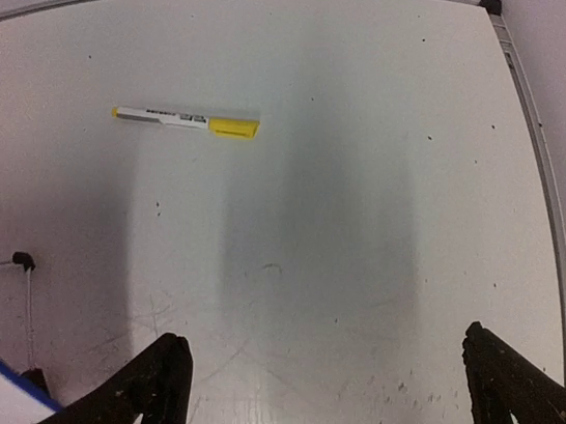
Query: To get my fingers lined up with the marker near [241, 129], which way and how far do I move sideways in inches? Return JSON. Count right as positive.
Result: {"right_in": -2.8}
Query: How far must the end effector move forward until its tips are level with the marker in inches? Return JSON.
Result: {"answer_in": 8.6}
